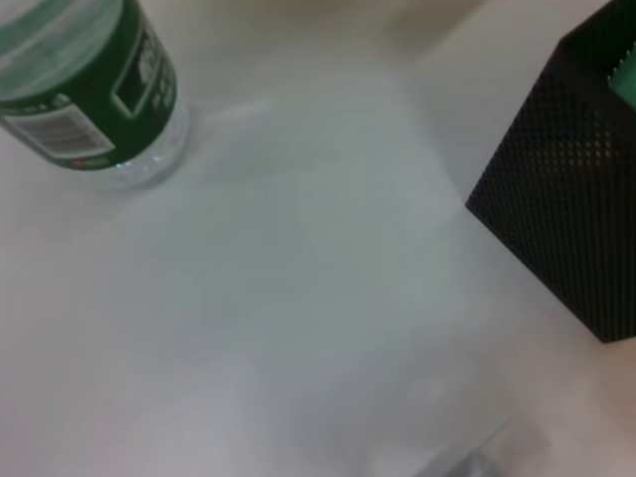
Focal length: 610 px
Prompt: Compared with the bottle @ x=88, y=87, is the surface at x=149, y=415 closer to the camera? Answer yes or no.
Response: No.

